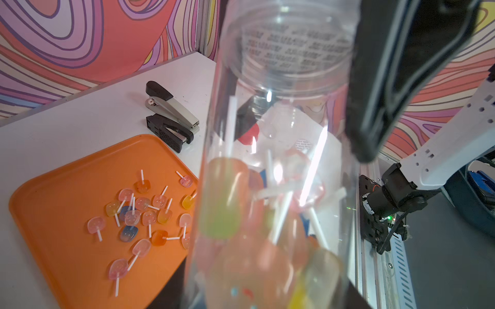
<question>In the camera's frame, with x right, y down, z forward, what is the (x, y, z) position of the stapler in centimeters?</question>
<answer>(-17.3, -5.9, 40.4)</answer>
